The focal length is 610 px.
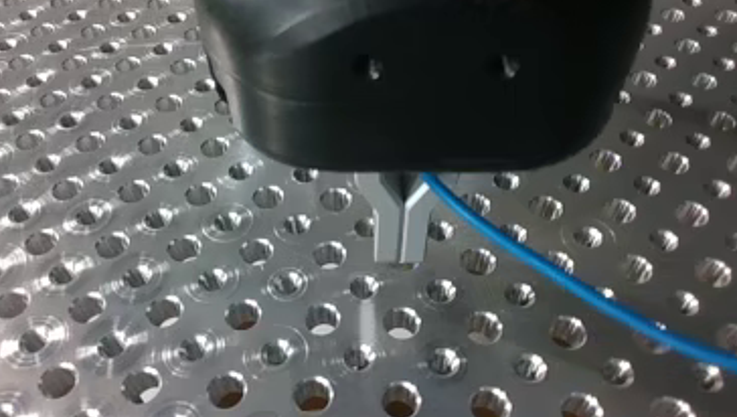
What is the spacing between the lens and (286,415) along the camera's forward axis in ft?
0.454

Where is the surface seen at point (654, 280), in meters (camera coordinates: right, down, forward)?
(0.074, 0.019, 0.162)

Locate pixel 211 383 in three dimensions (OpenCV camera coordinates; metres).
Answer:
(-0.037, 0.041, 0.144)

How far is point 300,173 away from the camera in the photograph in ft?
0.619

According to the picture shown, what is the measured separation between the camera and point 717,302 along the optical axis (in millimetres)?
158

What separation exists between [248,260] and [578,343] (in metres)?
0.089

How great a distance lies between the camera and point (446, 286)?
161 mm

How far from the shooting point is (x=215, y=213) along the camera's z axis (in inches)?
6.96

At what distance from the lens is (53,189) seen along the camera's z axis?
183 millimetres

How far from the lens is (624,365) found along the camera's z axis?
0.147m

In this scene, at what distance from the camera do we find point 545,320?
0.504 feet

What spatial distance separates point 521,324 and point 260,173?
0.088m

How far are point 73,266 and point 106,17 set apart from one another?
0.120 meters

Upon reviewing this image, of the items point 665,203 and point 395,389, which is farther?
point 665,203

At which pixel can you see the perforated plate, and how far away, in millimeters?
(118, 262), 166 millimeters

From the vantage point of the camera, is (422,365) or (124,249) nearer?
(422,365)

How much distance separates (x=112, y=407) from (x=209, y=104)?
106mm

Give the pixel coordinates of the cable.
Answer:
[578,288]

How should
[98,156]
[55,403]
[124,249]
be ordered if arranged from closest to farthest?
[55,403]
[124,249]
[98,156]
